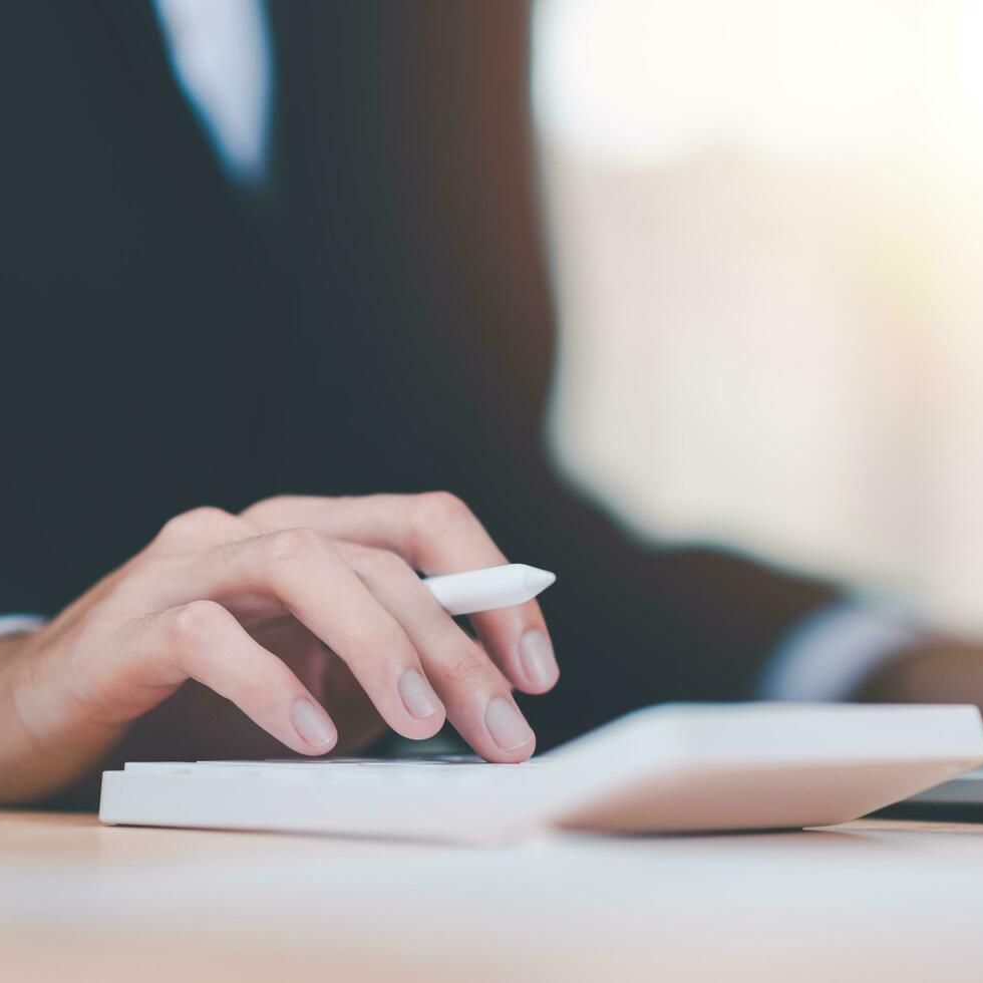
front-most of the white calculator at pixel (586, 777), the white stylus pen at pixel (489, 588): The white calculator
